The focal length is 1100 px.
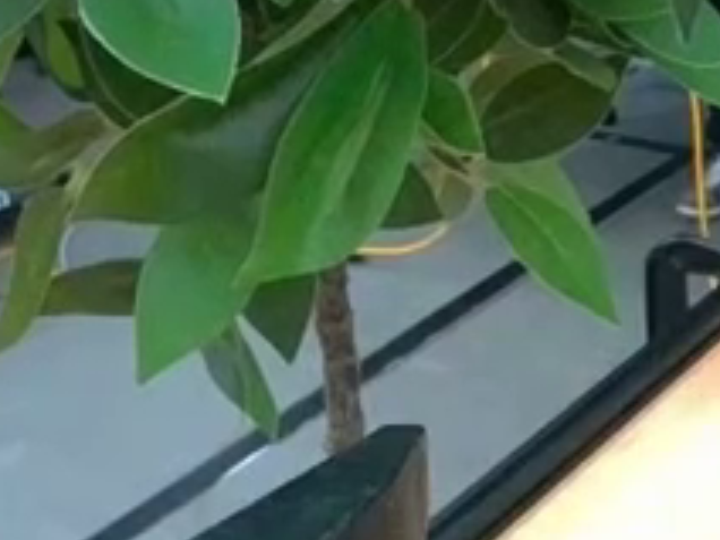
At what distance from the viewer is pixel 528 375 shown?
2546 mm

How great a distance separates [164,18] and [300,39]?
0.017m

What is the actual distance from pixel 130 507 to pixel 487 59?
7.477ft

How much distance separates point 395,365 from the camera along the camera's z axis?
2.710 meters

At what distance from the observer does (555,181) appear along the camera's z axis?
22.1cm

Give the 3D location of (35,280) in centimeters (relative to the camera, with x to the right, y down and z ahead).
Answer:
(-5.3, 0.2, 20.1)

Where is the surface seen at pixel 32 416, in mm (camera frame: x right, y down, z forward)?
(-743, 343, 2752)

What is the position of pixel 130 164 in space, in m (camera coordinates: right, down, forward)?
(-0.026, -0.013, 0.140)

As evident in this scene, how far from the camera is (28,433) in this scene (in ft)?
8.818

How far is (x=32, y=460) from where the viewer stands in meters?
2.576

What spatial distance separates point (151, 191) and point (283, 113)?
19mm

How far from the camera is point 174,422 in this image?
2.627 meters

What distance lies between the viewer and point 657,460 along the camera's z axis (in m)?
0.568

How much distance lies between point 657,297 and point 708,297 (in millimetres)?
34

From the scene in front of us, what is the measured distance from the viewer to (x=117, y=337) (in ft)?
10.031

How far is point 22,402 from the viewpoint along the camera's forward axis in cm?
283.1

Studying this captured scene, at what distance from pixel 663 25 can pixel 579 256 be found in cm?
4.6
